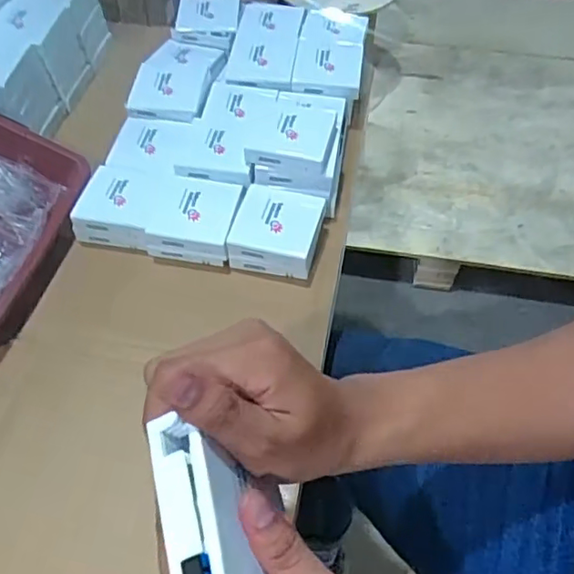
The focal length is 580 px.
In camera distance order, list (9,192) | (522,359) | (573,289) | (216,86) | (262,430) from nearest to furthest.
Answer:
(262,430) < (522,359) < (9,192) < (216,86) < (573,289)

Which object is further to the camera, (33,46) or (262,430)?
(33,46)

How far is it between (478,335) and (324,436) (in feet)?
4.386

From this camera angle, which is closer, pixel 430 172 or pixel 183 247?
pixel 183 247

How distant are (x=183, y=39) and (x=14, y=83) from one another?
228 mm

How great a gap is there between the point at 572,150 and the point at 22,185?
1620 millimetres

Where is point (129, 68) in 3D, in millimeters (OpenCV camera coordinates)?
(-222, -308, 821)

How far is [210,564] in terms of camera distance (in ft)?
0.764

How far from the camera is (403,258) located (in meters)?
1.466

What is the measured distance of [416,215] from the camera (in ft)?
5.063

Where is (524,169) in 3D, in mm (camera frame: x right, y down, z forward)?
(701, -348, 1704)

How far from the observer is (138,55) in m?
0.824

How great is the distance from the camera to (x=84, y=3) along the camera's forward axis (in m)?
0.744

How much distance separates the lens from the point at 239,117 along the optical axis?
69.1cm

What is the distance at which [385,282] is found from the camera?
153.5 centimetres

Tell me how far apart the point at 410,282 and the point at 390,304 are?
0.258ft

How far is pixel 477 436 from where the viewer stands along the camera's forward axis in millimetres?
342

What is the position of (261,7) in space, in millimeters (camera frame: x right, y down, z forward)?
(-35, -379, 789)

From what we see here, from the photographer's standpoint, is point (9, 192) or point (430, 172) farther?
point (430, 172)

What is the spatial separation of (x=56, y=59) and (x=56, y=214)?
0.223 metres

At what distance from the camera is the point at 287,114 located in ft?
2.074

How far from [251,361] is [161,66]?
1.816 feet

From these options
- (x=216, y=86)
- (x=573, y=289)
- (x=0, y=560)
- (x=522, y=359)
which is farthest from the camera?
(x=573, y=289)
